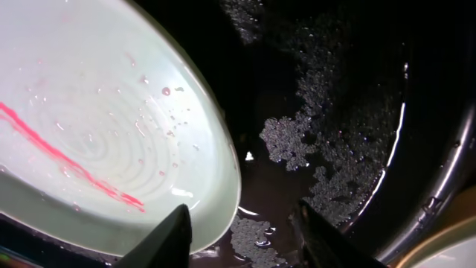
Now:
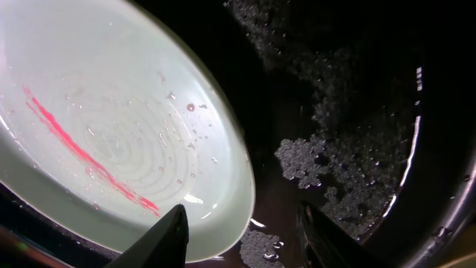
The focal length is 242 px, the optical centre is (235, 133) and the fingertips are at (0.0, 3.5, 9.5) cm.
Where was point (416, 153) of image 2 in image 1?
[405, 124]
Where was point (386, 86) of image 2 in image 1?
[371, 54]
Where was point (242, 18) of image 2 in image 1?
out of view
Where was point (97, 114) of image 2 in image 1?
[64, 106]
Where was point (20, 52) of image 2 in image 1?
out of view
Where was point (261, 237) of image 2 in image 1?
[252, 225]
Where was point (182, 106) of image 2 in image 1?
[157, 90]
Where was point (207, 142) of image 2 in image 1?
[187, 128]
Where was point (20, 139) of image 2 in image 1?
out of view
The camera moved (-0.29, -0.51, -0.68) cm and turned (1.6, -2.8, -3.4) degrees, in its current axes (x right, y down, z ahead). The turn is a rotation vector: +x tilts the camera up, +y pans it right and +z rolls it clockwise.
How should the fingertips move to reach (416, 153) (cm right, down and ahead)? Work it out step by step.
Same point in image 1: (405, 124)
Lens distortion: small
Without the rotation = (405, 124) rotated by (-1.6, 2.8, 3.4) degrees = (423, 141)
Parallax in y = 141 - 153 = -12 px
Pixels from centre = 141 - 133 = 8 px
Depth = (focal length · move down - pixels from centre · move ahead) / parallax = (242 · (-0.51) - 8 · (-0.68)) / (-12) = (-123.42 - (-5.44)) / (-12) = -117.98 / (-12) = 9.8 cm
Right of the camera = (x - centre x) · depth / focal length = (416 - 235) · 9.8 / 242 = 7.3 cm
Down from the camera = (y - centre y) · depth / focal length = (153 - 133) · 9.8 / 242 = 0.8 cm
Offset = (right, down, depth) - fingertips = (7.3, 0.8, 9.8) - (0.0, 3.5, 9.5) = (7.3, -2.7, 0.3) cm
Between the fingers? no
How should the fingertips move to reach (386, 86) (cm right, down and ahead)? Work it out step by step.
Same point in image 1: (371, 54)
Lens distortion: small
Without the rotation = (371, 54) rotated by (-1.6, 2.8, 3.4) degrees = (390, 68)
Parallax in y = 68 - 86 = -18 px
Pixels from centre = 68 - 133 = -65 px
Depth = (focal length · move down - pixels from centre · move ahead) / parallax = (242 · (-0.51) - (-65) · (-0.68)) / (-18) = (-123.42 - 44.2) / (-18) = -167.62 / (-18) = 9.3 cm
Right of the camera = (x - centre x) · depth / focal length = (386 - 235) · 9.3 / 242 = 5.8 cm
Down from the camera = (y - centre y) · depth / focal length = (86 - 133) · 9.3 / 242 = -1.8 cm
Offset = (right, down, depth) - fingertips = (5.8, -1.8, 9.3) - (0.0, 3.5, 9.5) = (5.8, -5.3, -0.2) cm
Between the fingers? no
